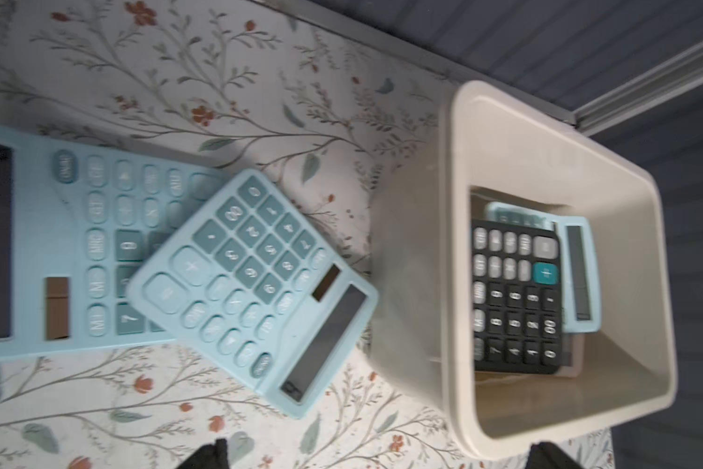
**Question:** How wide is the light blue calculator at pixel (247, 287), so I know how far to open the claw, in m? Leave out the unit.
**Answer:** 0.145

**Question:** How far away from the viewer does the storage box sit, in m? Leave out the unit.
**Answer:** 0.253

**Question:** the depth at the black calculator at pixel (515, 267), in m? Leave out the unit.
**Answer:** 0.265

